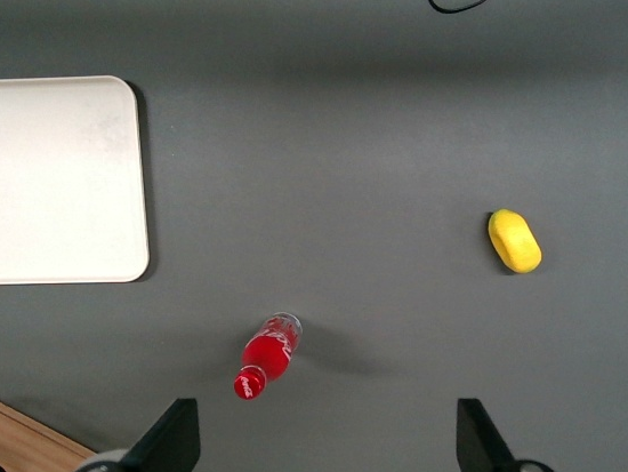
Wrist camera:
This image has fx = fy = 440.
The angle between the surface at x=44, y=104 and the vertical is 89°.
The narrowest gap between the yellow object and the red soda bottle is 268 mm.
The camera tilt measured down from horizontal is 83°.
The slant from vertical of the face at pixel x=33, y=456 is 0°.
